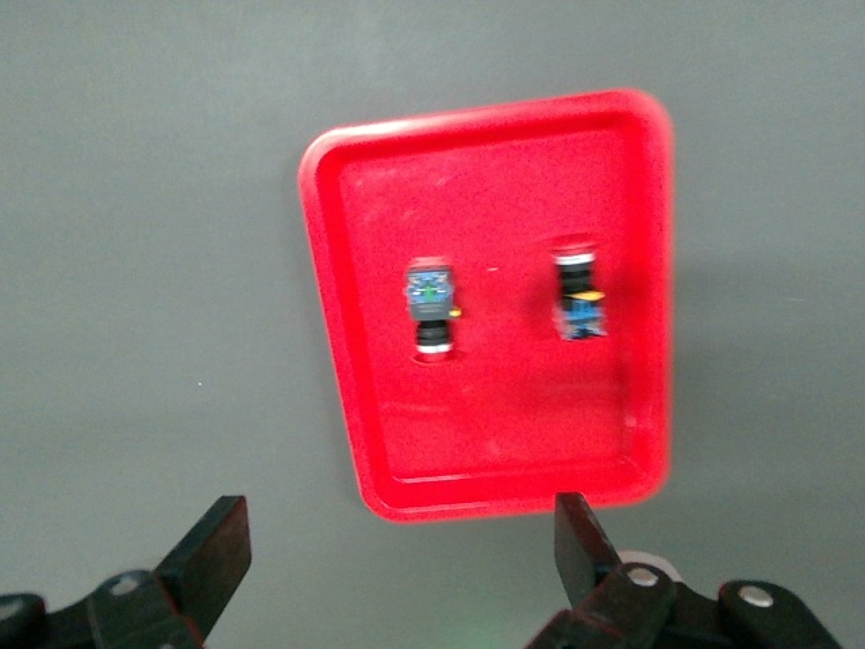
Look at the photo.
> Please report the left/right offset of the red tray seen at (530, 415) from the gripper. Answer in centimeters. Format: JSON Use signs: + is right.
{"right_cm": 9}
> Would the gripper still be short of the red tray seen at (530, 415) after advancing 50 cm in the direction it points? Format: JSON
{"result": false}
